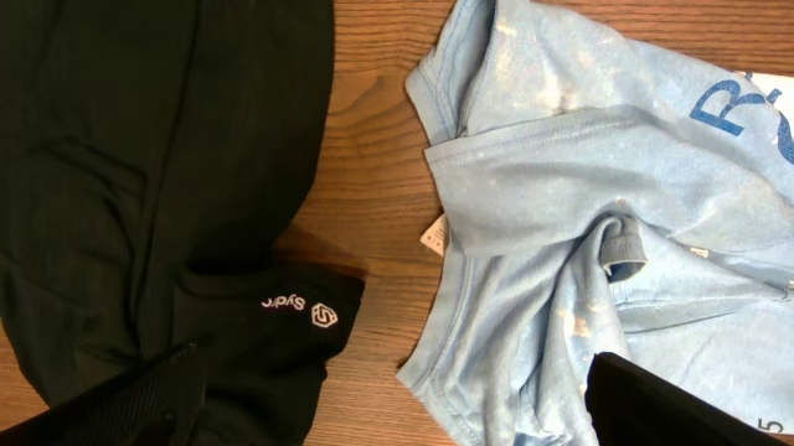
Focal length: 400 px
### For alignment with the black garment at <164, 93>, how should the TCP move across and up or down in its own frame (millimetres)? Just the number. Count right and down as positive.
[-152, -34]

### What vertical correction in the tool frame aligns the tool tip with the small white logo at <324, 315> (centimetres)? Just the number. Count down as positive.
10.7

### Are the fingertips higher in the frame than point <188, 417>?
Yes

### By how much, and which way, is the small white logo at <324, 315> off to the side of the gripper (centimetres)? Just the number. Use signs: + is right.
-5.1

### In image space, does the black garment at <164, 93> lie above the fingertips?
Yes

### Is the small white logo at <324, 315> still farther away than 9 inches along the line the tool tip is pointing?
No

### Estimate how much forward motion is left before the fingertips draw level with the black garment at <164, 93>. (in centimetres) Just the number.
19.9

